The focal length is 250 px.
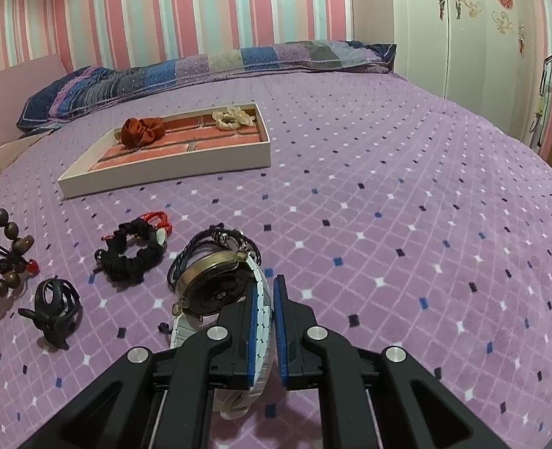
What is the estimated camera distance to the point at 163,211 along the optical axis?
0.252 m

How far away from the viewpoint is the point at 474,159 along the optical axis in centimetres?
32.2

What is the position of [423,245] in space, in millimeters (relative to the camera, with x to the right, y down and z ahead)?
(126, 18, 190)

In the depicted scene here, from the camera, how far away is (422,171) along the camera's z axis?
0.290m

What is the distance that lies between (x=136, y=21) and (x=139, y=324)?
6.608ft

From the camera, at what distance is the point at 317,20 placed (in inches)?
52.83

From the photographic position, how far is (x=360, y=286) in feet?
0.551

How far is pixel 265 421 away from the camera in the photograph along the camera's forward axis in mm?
110

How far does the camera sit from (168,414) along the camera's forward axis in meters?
0.044

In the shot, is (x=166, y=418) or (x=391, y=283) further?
(x=391, y=283)

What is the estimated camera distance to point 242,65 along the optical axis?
1008mm

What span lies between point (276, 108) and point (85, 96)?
1168mm

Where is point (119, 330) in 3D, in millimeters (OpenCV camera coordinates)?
(-111, 76, 146)

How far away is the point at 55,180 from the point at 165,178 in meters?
0.306

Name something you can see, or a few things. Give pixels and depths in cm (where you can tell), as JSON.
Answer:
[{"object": "watch", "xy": [217, 288], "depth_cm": 12.3}, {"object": "black scrunchie", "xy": [135, 254]}, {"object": "dark braided bracelet", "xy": [220, 239]}, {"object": "red cord", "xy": [157, 218]}, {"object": "purple bedspread", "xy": [386, 205], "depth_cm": 23.7}]

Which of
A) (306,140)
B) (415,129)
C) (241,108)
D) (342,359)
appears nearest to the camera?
(342,359)

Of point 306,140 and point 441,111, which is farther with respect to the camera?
point 441,111

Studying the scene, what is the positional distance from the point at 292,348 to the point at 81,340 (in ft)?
0.554
